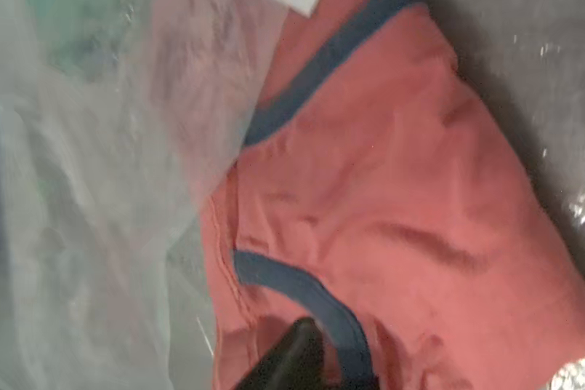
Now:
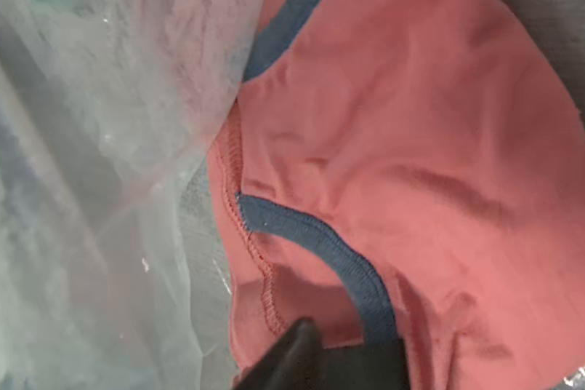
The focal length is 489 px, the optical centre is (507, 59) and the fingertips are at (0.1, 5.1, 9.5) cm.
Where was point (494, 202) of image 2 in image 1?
[459, 252]
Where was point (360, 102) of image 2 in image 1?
[350, 169]
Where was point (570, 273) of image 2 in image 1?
[520, 311]
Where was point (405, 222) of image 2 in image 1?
[383, 271]
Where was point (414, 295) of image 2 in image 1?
[389, 338]
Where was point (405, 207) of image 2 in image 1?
[385, 258]
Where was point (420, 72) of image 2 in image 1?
[402, 145]
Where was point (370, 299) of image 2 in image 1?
[349, 343]
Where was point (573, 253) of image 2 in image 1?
[523, 294]
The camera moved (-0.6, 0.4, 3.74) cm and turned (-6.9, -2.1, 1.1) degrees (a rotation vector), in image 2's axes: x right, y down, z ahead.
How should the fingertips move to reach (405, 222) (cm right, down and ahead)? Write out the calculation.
In image 1: (383, 271)
Lens distortion: small, but non-square pixels can throw off triangulation
Depth by eye ≈ 16.1 cm
Right of the camera ≈ -3.4 cm
Down from the camera ≈ 5.0 cm
From the fingertips = (right, down, depth) − fingertips = (-3.4, 5.0, 16.1) − (0.1, 5.1, 9.5) = (-3.5, -0.1, 6.6) cm
Would closing now pinch that exact spot? no
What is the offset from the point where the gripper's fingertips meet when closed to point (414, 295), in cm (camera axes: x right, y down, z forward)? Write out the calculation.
In image 1: (389, 338)
Lens distortion: small, but non-square pixels can throw off triangulation
Depth by eye ≈ 17.3 cm
Right of the camera ≈ -3.3 cm
Down from the camera ≈ 7.8 cm
From the fingertips = (right, down, depth) − fingertips = (-3.3, 7.8, 17.3) − (0.1, 5.1, 9.5) = (-3.4, 2.7, 7.8) cm
Would closing now pinch that exact spot? no
